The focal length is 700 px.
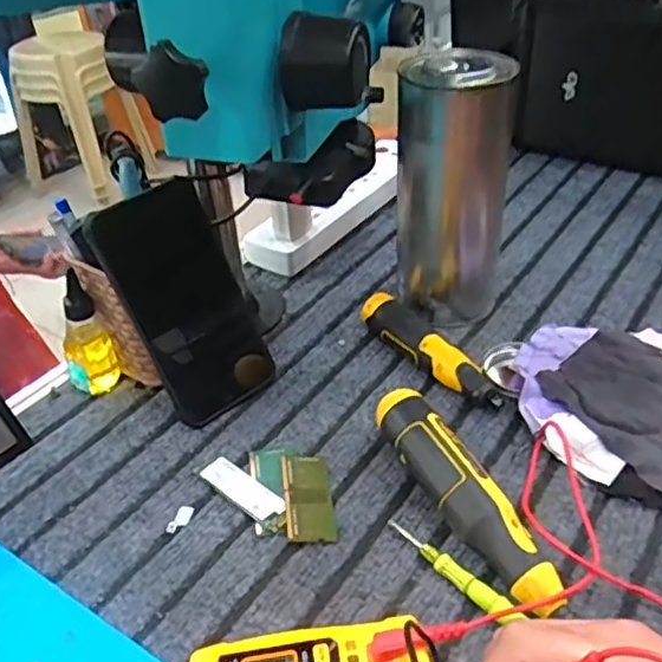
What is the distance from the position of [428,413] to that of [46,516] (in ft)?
0.833

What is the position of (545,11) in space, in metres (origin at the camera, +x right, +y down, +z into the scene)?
(0.245, -0.365, 0.798)

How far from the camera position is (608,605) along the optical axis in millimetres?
377

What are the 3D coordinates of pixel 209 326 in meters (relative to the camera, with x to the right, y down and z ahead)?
(-0.091, -0.003, 0.528)

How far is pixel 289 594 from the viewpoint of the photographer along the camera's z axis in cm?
39.4

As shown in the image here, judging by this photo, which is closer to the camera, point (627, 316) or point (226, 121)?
point (226, 121)

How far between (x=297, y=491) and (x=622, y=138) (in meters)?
0.597

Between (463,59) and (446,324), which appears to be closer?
(463,59)

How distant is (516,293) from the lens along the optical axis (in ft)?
2.025

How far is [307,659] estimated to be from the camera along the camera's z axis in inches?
13.25

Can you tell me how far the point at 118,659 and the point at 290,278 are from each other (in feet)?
1.222

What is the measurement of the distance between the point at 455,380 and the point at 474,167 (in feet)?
0.532

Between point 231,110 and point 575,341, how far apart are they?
317mm

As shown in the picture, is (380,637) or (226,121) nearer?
(380,637)

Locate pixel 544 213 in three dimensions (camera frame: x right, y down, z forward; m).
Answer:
(0.224, -0.123, 0.732)

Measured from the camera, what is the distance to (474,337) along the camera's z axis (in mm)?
570

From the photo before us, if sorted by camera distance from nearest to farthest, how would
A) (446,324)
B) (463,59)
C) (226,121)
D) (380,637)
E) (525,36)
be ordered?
(380,637) < (226,121) < (463,59) < (446,324) < (525,36)

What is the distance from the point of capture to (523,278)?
63.9cm

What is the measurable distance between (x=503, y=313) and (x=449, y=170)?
0.142 metres

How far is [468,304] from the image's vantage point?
1.922 feet

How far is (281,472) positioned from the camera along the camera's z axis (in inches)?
18.07

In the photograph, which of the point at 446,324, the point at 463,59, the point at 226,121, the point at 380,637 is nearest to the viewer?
the point at 380,637

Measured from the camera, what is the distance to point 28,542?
433 mm
